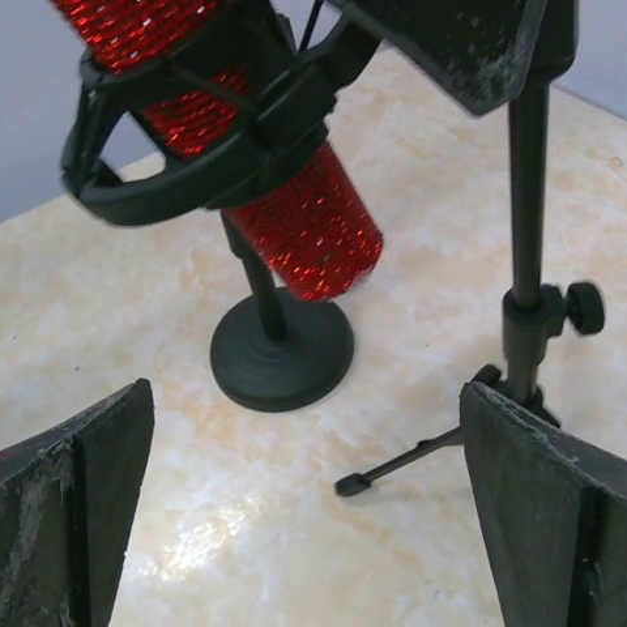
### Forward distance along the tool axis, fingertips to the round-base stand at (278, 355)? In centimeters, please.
16.5 cm

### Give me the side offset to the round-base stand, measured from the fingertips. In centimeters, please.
left by 2.7 cm

